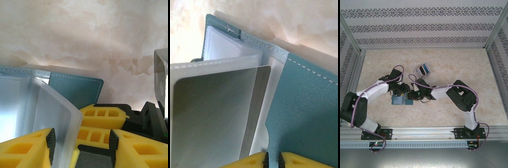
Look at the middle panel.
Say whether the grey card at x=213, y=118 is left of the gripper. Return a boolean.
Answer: true
